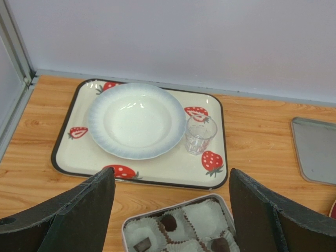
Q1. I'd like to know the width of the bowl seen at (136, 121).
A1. ~20.5 centimetres

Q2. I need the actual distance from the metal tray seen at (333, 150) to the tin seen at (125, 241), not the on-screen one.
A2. ~54.1 centimetres

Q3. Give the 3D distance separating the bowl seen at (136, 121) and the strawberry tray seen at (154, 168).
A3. ~11.8 centimetres

